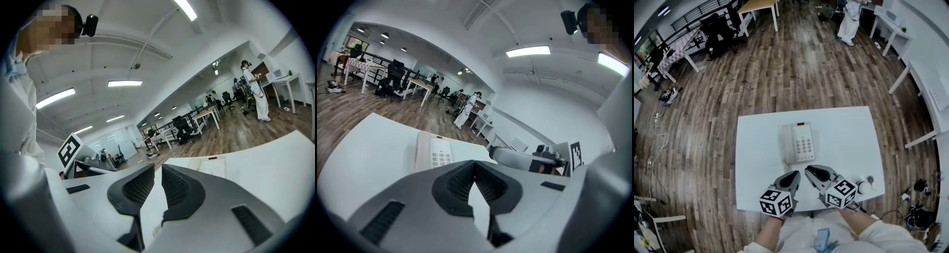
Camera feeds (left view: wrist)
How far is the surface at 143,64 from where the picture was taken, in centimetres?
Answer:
Approx. 240.1cm
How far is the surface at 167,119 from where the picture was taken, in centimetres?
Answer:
Approx. 567.1cm
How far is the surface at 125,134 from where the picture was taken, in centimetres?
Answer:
Approx. 523.0cm
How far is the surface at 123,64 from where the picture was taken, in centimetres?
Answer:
Approx. 197.0cm
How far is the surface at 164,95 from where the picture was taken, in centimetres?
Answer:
Approx. 330.7cm
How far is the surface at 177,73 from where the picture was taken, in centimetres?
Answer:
Approx. 251.9cm
